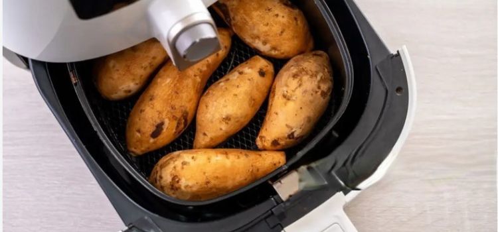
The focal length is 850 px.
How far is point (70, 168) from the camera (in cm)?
81.6
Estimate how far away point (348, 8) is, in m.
0.678
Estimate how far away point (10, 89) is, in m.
0.833
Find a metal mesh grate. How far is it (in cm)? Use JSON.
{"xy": [185, 141], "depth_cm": 72.2}
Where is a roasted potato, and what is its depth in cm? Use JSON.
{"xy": [211, 172], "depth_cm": 66.7}
